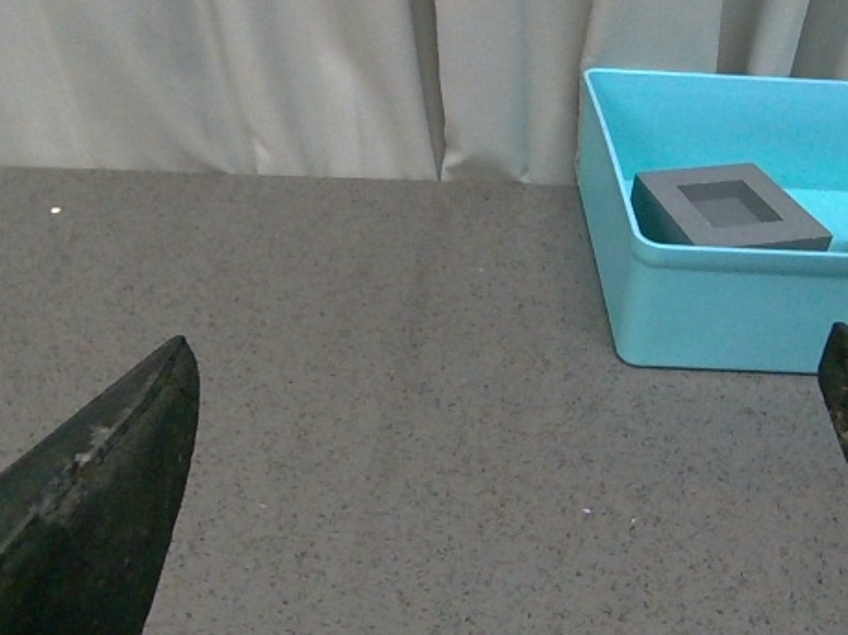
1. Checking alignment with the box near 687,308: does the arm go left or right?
Pretty sure it's right.
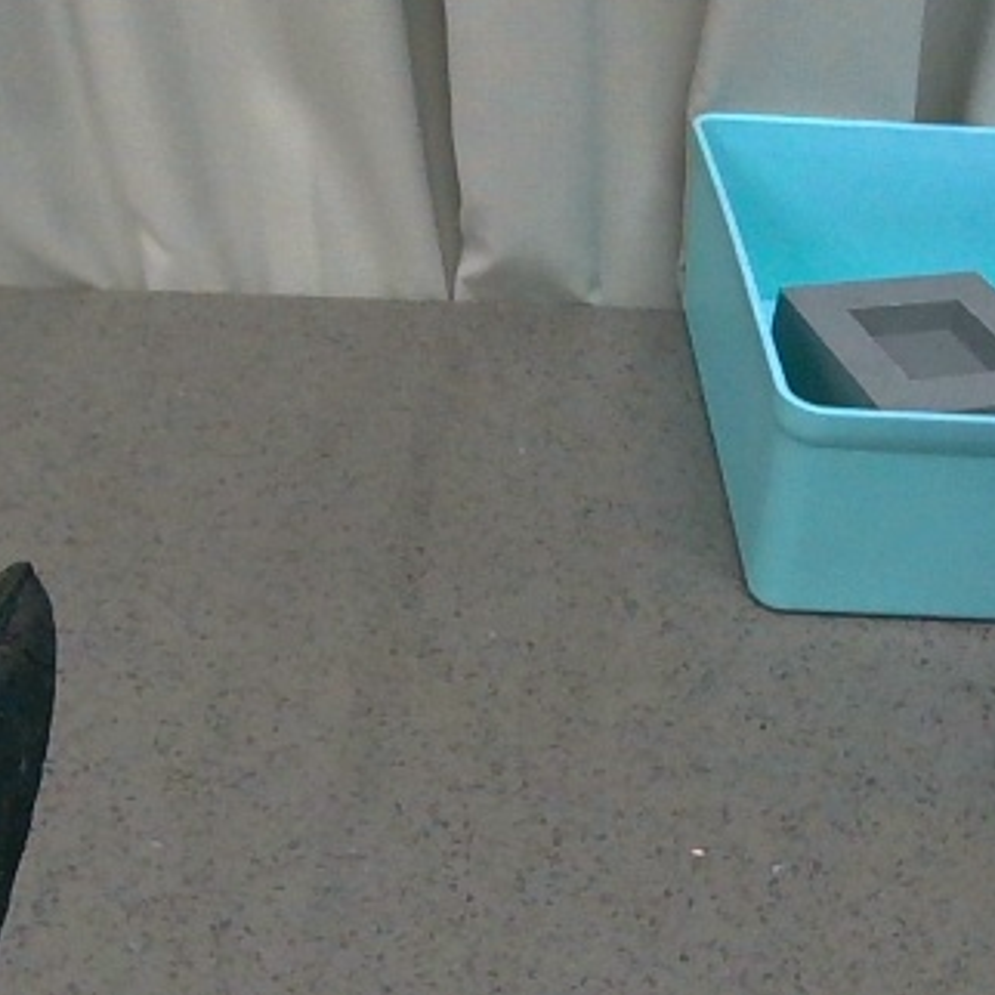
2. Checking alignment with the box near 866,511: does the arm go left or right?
Pretty sure it's right.
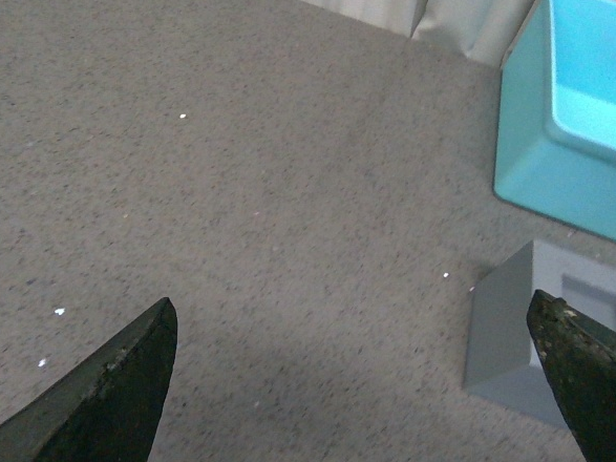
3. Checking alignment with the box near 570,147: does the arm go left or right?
Pretty sure it's right.
